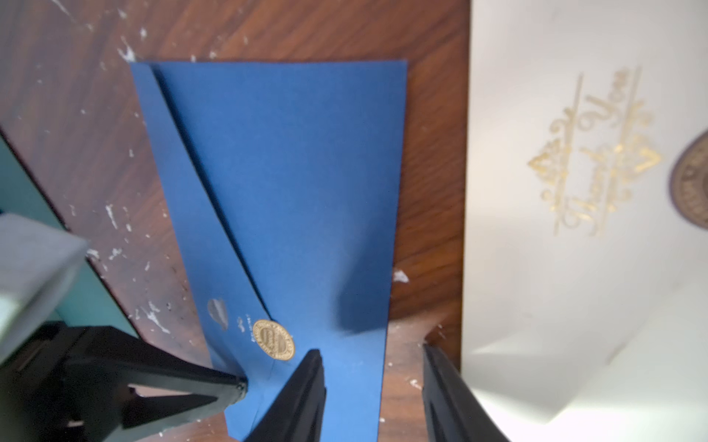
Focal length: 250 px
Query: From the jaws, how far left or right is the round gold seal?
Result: left: 4.5 cm
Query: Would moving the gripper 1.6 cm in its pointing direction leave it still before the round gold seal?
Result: yes
